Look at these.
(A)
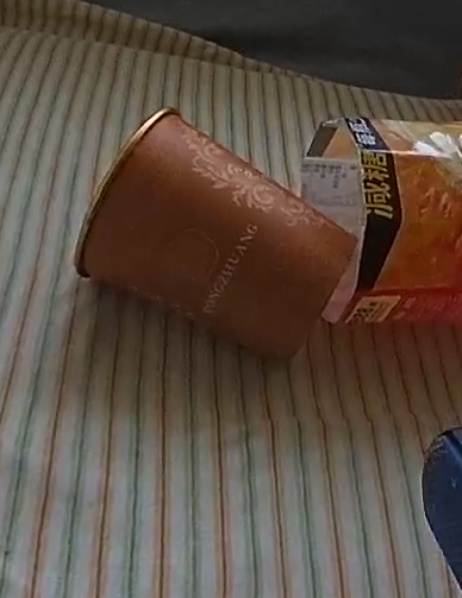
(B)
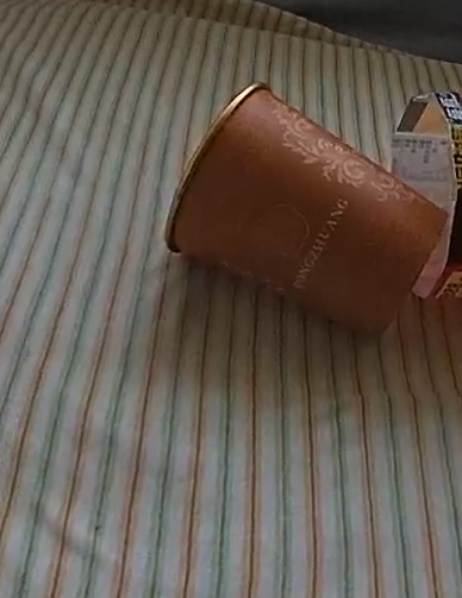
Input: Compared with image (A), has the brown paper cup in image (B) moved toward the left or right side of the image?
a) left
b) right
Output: b
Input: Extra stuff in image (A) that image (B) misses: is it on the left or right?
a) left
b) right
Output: b
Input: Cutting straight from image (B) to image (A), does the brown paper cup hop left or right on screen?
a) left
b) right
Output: a
